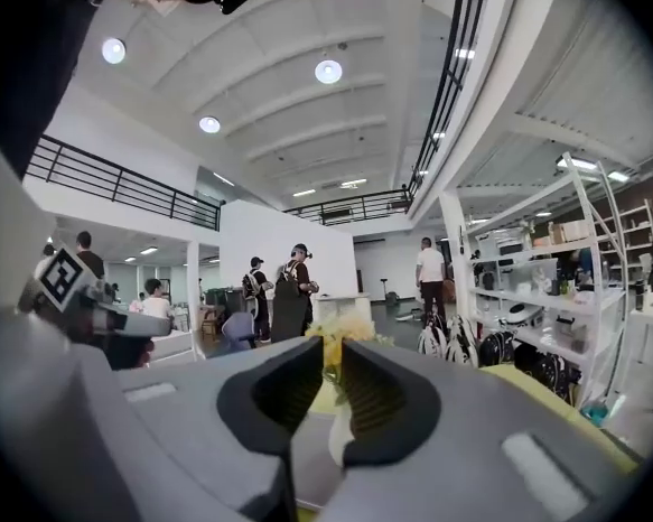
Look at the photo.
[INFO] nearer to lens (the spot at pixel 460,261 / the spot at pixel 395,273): the spot at pixel 460,261
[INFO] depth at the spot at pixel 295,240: 3.98 meters
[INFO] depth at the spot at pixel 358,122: 4.80 meters
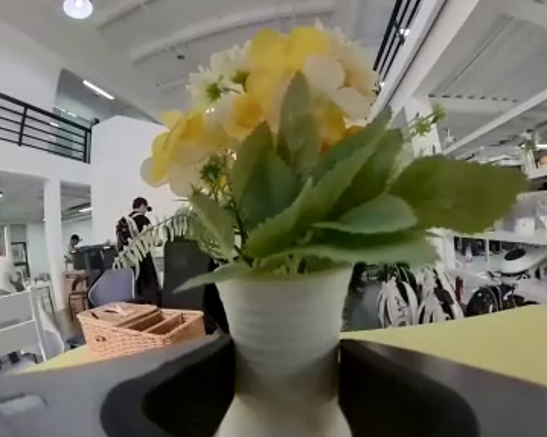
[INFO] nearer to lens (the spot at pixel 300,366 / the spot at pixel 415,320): the spot at pixel 300,366
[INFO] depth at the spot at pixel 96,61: 4.33 meters
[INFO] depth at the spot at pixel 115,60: 4.76 meters
